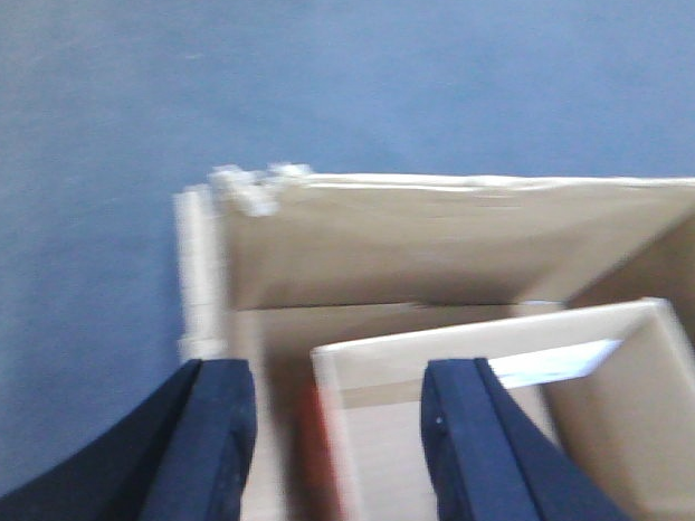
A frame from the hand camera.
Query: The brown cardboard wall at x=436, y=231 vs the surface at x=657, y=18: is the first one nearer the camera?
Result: yes
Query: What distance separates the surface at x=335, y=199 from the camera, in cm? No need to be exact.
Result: 30 centimeters
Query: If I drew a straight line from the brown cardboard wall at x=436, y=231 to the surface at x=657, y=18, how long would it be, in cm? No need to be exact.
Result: 62 centimeters
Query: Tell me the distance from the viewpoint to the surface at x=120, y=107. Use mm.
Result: 519 millimeters
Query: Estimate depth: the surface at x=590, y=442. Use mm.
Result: 409 millimeters
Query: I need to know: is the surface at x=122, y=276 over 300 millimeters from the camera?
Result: yes
